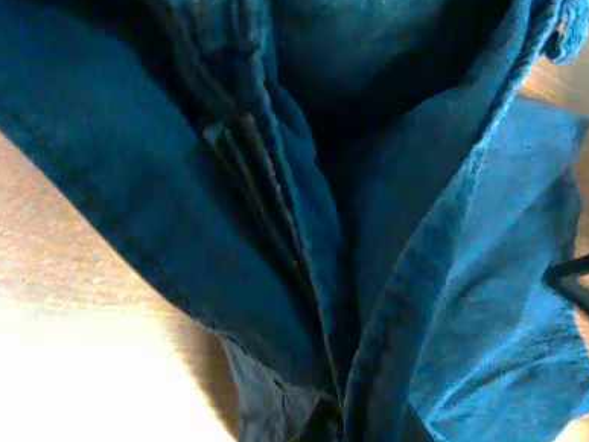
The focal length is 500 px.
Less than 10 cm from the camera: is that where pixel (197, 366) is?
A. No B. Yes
A. No
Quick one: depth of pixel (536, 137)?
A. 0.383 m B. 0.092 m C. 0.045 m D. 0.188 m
A. 0.383 m
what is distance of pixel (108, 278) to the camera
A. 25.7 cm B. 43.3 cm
A. 25.7 cm
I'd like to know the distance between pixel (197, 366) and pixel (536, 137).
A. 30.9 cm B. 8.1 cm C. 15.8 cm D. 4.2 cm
A. 30.9 cm
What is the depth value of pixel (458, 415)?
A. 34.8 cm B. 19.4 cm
A. 34.8 cm
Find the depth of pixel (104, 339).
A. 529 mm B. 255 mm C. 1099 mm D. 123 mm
B. 255 mm
